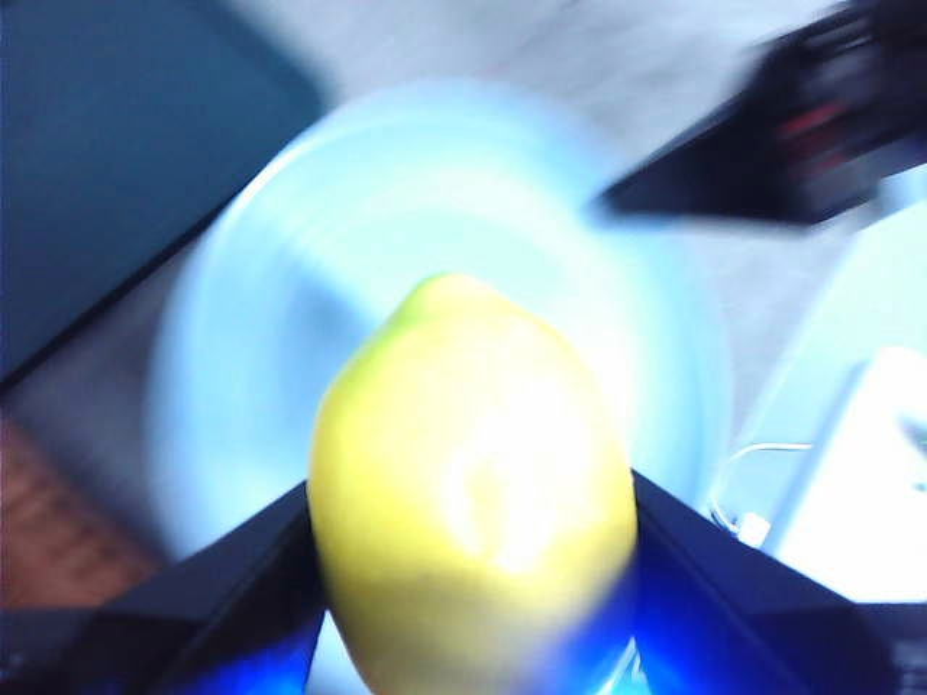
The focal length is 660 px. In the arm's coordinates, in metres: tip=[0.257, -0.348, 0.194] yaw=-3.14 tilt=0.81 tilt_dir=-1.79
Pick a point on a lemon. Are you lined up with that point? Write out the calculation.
Lemon: at (474, 521)
Where the gripper would land, going straight down: (474, 481)
Offset right in the image: about -0.010 m
Offset up in the image: about -0.015 m
Image right, in the arm's axes = (cos(yaw), sin(yaw)) = (cos(-3.14), sin(-3.14)) = (-1.000, -0.002)
Image up, in the arm's axes = (-sin(yaw), cos(yaw)) = (0.002, -1.000)
Move = offset right * image right + offset up * image up = -0.010 * (-1.000, -0.002) + (-0.015) * (0.002, -1.000) = (0.010, 0.015) m
Goal = tip + move = (0.257, -0.348) + (0.010, 0.015) = (0.267, -0.333) m
Length of the move = sqrt(0.010^2 + 0.015^2) = 0.018 m
Lined up (within 0.02 m)? 0.018 < 0.02, so yes
